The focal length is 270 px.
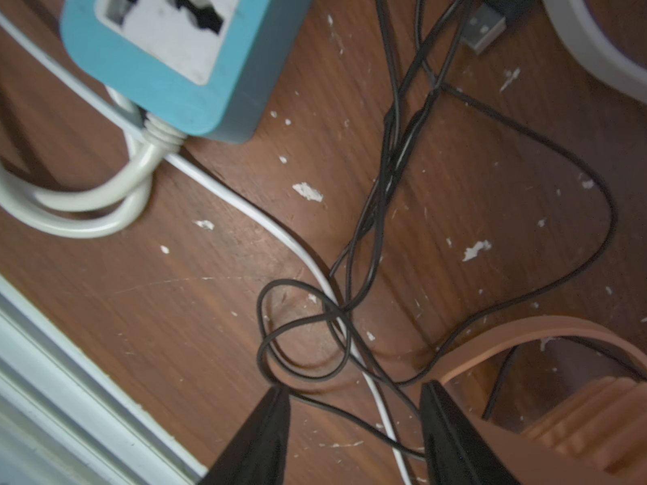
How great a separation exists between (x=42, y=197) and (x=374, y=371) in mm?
172

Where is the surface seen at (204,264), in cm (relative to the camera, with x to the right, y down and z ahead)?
(-5.7, 1.0, 13.4)

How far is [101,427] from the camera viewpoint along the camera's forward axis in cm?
16.6

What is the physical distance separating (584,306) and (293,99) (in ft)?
0.552

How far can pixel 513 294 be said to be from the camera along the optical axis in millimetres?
130

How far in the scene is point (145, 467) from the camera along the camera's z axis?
0.173 m

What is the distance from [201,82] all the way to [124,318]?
4.76 inches

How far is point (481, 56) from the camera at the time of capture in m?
0.105

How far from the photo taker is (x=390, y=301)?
0.134 meters

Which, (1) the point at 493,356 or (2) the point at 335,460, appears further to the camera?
(2) the point at 335,460

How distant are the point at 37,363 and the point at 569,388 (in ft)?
0.960

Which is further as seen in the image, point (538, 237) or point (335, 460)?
point (335, 460)

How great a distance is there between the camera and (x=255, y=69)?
9.0cm

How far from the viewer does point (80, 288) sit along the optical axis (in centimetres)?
14.3

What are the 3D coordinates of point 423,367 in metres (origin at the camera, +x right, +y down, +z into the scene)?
(0.055, 0.063, 0.143)

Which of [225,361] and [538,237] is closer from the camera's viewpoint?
[538,237]

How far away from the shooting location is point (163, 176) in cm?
12.4

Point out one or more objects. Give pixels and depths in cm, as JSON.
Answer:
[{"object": "loose USB plug", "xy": [485, 25], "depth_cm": 9.8}, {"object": "orange fan", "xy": [601, 412], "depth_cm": 9.5}]
